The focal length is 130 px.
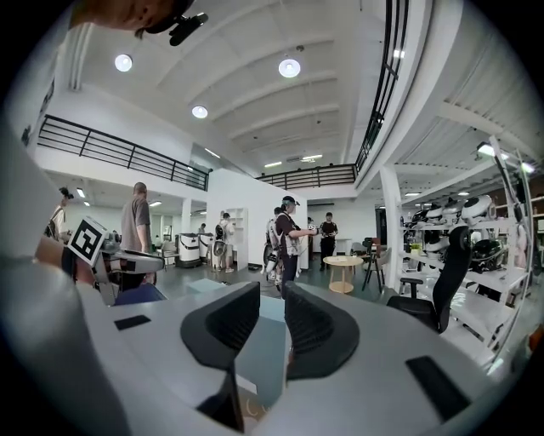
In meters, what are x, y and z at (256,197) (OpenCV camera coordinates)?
(-0.527, -0.692, 3.980)

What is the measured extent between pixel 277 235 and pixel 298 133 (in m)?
6.18

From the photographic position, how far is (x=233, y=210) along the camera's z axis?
161.63 inches

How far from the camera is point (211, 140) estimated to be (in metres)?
5.14

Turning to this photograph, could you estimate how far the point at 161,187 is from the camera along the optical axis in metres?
3.27

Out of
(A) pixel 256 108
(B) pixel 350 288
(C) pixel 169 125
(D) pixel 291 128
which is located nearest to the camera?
(B) pixel 350 288

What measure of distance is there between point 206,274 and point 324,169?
551.9 cm

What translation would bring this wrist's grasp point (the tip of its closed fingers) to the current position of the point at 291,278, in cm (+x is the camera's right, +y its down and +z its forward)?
(28.3, 85.8, 174.3)

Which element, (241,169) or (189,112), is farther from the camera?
(241,169)

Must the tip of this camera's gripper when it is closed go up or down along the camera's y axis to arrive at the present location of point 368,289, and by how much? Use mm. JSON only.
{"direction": "down", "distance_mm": 1270}

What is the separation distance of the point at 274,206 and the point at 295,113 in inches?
174.09

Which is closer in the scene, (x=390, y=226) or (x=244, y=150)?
(x=390, y=226)

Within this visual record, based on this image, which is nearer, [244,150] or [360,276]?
[360,276]

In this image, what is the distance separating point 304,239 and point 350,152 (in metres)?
6.26

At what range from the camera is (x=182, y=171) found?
4.20 m

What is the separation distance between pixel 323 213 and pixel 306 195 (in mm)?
1271

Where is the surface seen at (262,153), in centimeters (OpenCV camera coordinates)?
(-67.1, -406.0, 745.2)

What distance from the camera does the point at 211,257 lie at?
12.396 ft

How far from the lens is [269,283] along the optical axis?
8.695 feet

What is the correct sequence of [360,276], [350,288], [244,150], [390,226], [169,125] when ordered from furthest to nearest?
[244,150], [169,125], [360,276], [390,226], [350,288]

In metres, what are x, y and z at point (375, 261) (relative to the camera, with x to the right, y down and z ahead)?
(1.739, 0.726, 1.790)

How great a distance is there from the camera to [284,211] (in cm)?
196.2

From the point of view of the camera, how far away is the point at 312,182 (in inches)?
197.63

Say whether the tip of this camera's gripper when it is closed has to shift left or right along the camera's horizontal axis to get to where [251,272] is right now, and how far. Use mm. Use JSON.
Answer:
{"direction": "left", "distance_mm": 600}

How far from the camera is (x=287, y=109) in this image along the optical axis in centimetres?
450.4

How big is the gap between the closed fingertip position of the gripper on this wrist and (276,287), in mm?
2607

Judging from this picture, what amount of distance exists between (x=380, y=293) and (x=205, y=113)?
6.53 meters
